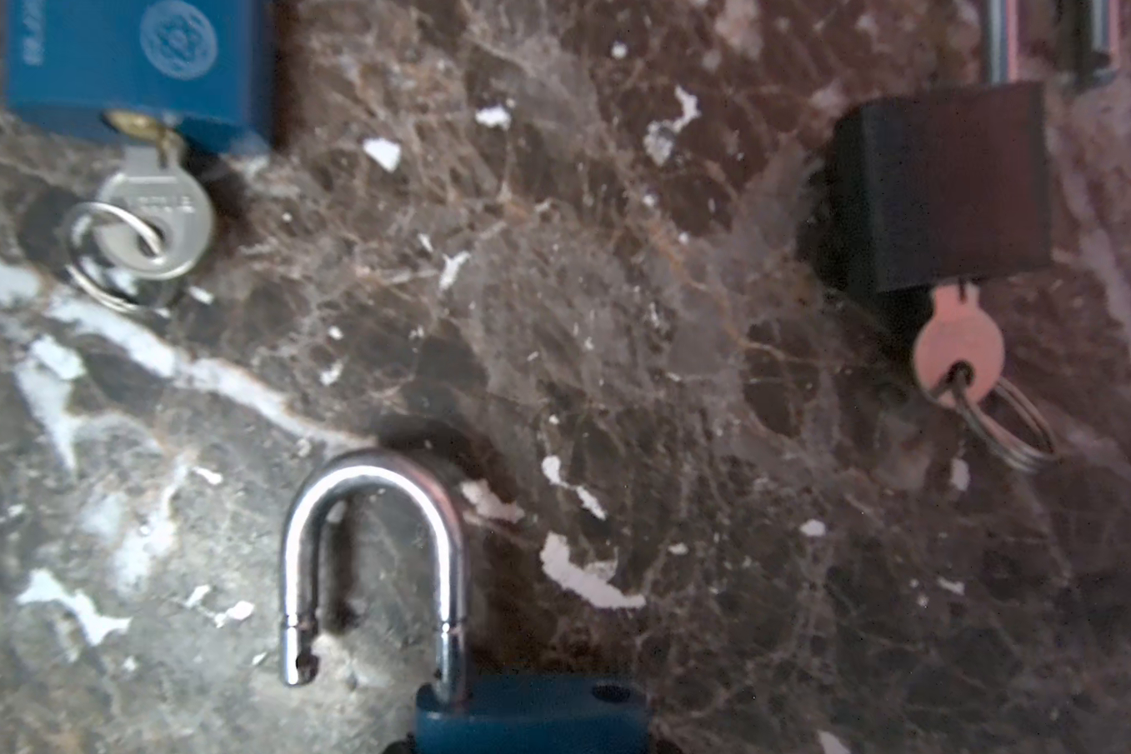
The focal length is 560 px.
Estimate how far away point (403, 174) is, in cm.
9.8
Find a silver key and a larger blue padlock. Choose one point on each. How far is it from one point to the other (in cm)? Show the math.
Silver key: pixel (148, 187), depth ≈ 8.9 cm
Larger blue padlock: pixel (137, 16), depth ≈ 8.2 cm
Offset in the image plane ≈ 2.1 cm
Depth offset = 8.9 - 8.2 = 0.7 cm
Distance = √(offset in the image plane² + depth offset²) = √(2.1² + 0.7²) = 2.2 cm
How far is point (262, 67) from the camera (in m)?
0.09
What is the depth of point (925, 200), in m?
0.09
